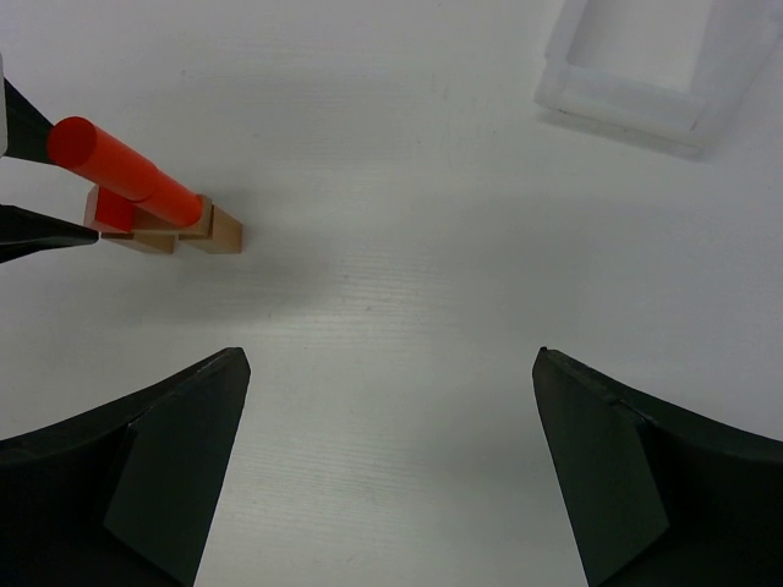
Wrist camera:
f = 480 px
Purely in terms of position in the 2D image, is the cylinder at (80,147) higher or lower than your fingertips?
In the 2D image, the cylinder at (80,147) appears higher than the fingertips.

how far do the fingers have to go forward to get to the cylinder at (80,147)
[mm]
That'd be 103mm.

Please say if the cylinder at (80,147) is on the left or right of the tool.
Going by the photo, left.

